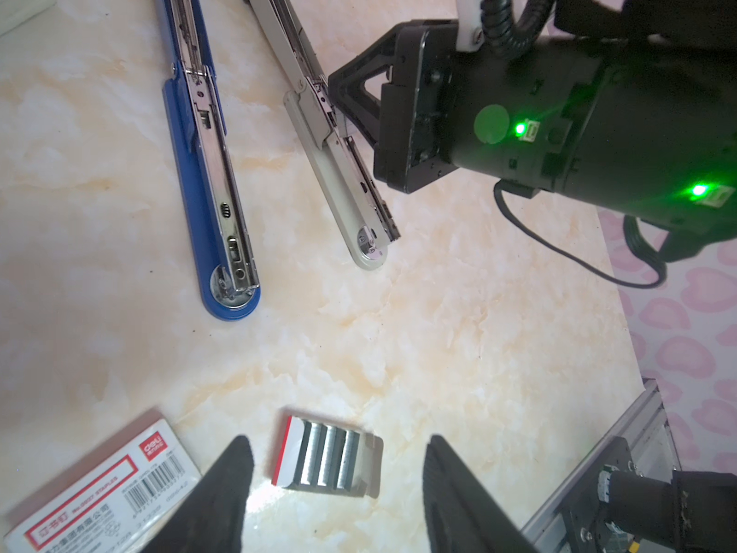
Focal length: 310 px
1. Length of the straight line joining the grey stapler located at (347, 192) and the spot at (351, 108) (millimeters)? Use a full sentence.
The estimated distance from the spot at (351, 108) to the grey stapler located at (347, 192) is 74 mm.
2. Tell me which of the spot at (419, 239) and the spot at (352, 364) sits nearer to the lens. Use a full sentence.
In the depth comparison of the spot at (419, 239) and the spot at (352, 364), the closer one is the spot at (352, 364).
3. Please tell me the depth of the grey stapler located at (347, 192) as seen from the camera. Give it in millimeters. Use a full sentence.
The z-distance from the camera to the grey stapler located at (347, 192) is 270 mm.
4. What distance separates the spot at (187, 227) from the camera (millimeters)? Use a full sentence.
Seen from the camera, the spot at (187, 227) lies at a depth of 189 mm.
